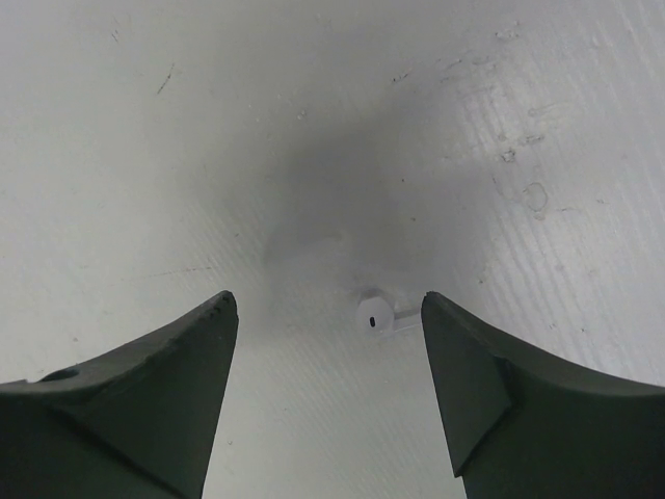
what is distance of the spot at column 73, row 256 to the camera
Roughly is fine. approximately 0.20 m
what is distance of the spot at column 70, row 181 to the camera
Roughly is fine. approximately 0.18 m
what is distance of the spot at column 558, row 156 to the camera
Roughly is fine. approximately 0.14 m
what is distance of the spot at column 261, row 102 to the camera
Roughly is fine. approximately 0.15 m
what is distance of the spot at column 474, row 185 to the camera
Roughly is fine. approximately 0.15 m
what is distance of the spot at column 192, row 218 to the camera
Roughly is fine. approximately 0.18 m
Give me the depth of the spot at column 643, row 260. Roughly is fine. approximately 0.15 m
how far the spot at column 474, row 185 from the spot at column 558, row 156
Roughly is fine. approximately 0.03 m
